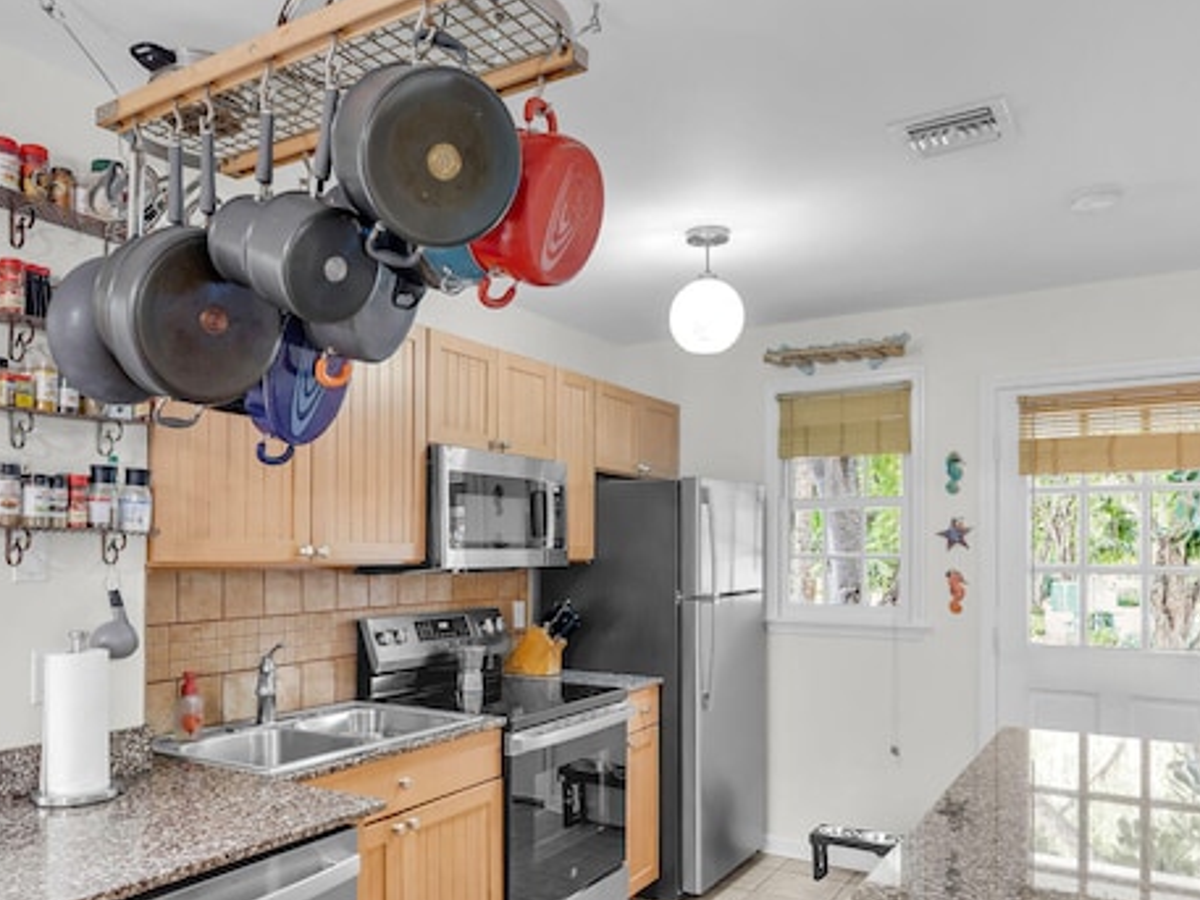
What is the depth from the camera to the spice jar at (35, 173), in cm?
213.1
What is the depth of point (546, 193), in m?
1.381
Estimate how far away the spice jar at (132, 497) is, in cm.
228.5
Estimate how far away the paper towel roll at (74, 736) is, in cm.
206.4
